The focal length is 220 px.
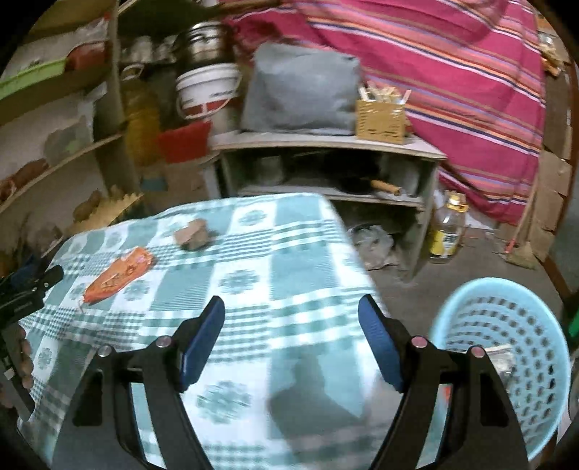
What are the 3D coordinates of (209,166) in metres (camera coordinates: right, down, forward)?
(-0.269, -0.238, 0.682)

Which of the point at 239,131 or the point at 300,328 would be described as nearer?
the point at 300,328

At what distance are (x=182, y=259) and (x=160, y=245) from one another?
0.074m

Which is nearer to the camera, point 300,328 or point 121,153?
point 300,328

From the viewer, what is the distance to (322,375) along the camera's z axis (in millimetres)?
165

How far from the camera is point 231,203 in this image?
426 mm

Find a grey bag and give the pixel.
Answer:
(301,91)

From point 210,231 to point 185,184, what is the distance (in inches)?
16.18

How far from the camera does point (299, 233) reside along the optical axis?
34.0 centimetres

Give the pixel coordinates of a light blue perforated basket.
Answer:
[507,347]

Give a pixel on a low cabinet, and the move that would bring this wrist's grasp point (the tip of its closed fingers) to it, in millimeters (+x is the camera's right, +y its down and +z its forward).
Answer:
(326, 167), offset (157, -343, 803)

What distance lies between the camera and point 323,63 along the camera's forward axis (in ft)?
1.837

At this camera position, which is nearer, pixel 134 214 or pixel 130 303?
pixel 130 303

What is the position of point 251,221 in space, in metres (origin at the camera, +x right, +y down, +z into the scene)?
(-0.068, -0.028, 0.388)

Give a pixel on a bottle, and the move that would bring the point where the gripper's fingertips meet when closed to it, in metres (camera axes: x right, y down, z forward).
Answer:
(447, 228), offset (0.730, -0.077, 0.718)

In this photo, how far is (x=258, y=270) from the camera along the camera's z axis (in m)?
0.285

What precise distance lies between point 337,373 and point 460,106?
3.791 feet

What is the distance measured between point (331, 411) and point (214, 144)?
2.909ft

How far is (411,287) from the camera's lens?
0.841 metres

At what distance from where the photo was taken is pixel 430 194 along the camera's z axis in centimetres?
63.6

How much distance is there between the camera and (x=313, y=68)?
576 mm
